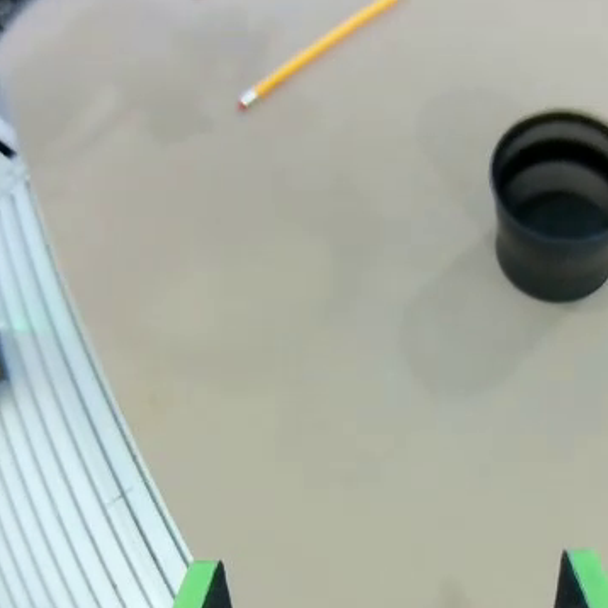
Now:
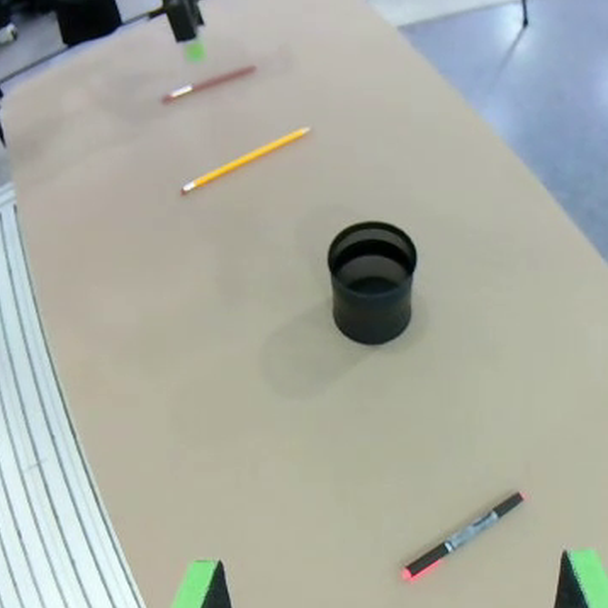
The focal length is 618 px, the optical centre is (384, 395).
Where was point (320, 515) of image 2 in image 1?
[519, 574]
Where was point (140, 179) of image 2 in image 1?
[179, 101]
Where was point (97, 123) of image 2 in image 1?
[113, 43]
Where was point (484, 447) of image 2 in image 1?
out of view
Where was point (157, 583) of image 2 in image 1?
out of view
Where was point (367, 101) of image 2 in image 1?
out of view
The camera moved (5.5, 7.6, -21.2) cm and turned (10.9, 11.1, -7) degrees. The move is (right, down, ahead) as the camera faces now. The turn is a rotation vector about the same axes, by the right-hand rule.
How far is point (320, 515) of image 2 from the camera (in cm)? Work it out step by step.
In image 1: (519, 574)
Lens distortion: too large to triangulate
Depth by eye ≈ 56.2 cm
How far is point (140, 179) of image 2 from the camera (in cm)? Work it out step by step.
In image 1: (179, 101)
Lens distortion: too large to triangulate
Depth by eye ≈ 71.1 cm
